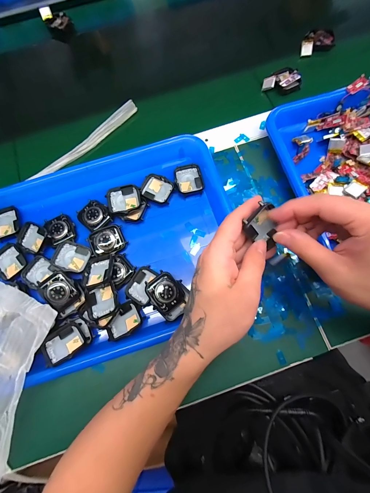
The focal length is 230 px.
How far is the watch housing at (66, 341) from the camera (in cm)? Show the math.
Opposite edges: (43, 355), (82, 332)
Physical size ≈ 5.2 cm
Size in the image = √((82 − 43)² + (355 − 332)²) = 45 px
Distance from the camera = focal length × physical size ÷ size in the image = 230 × 5.2 ÷ 45 = 26.6 cm
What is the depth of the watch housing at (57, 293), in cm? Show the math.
Opposite edges: (48, 278), (71, 305)
Physical size ≈ 4.3 cm
Size in the image = √((71 − 48)² + (305 − 278)²) = 35 px
Distance from the camera = focal length × physical size ÷ size in the image = 230 × 4.3 ÷ 35 = 28.3 cm
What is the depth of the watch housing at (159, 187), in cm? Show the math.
Opposite edges: (143, 182), (170, 195)
Physical size ≈ 4.2 cm
Size in the image = √((170 − 143)² + (195 − 182)²) = 30 px
Distance from the camera = focal length × physical size ÷ size in the image = 230 × 4.2 ÷ 30 = 32.2 cm
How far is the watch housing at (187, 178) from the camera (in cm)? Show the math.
Opposite edges: (185, 165), (192, 194)
Physical size ≈ 4.1 cm
Size in the image = √((192 − 185)² + (194 − 165)²) = 30 px
Distance from the camera = focal length × physical size ÷ size in the image = 230 × 4.1 ÷ 30 = 31.4 cm
